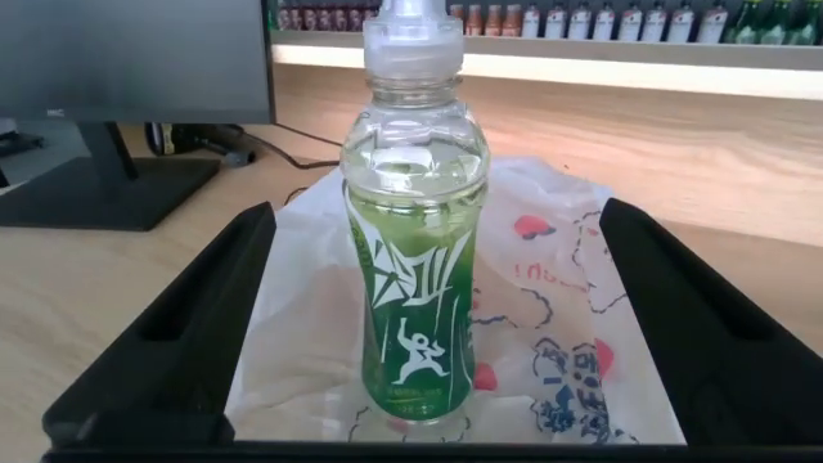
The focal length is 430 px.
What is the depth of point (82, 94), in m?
0.54
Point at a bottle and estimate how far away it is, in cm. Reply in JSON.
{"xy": [414, 225], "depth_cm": 19.2}
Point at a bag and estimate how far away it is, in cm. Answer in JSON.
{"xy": [553, 322], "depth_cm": 34.0}
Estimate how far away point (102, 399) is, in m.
0.06
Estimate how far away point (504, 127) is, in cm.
53.1
